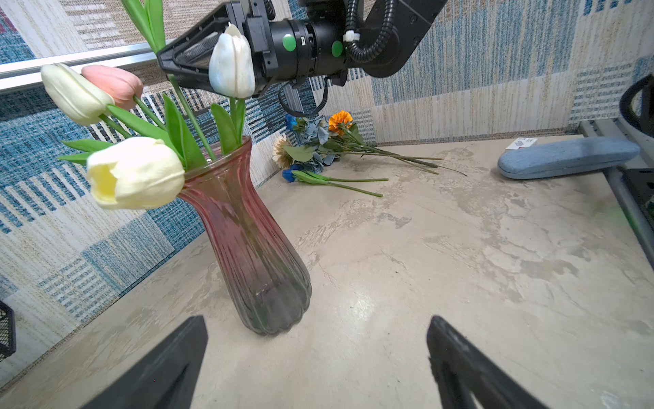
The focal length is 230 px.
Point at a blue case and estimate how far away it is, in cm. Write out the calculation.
Pixel: (580, 155)
Opposite edges: (566, 140), (571, 173)
Apparent size = √((571 − 566)² + (173 − 140)²) = 33 px
Real size ≈ 5.1 cm
Distance = focal length × real size ÷ apparent size = 230 × 5.1 ÷ 33 = 35.5 cm
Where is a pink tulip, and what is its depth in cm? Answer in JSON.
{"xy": [117, 81], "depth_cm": 20.5}
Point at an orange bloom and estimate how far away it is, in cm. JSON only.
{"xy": [339, 118], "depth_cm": 64.7}
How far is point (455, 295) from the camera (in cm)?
26.3
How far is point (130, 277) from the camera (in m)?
0.506
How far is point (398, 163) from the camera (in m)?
0.567
